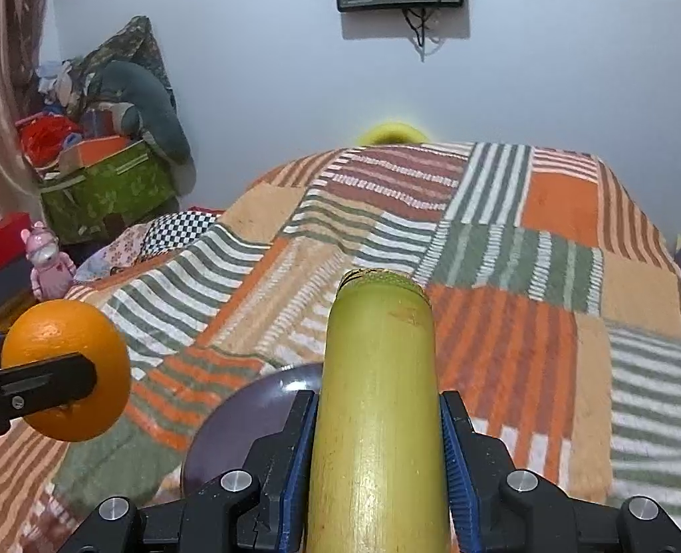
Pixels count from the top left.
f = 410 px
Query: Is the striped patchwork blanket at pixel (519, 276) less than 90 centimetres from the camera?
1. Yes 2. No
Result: 1
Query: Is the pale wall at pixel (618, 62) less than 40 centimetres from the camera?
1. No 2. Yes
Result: 1
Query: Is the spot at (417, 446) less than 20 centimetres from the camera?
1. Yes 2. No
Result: 1
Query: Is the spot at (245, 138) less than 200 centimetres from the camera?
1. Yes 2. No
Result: 1
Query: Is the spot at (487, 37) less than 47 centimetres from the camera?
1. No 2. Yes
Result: 1
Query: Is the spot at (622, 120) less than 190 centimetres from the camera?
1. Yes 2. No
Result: 1
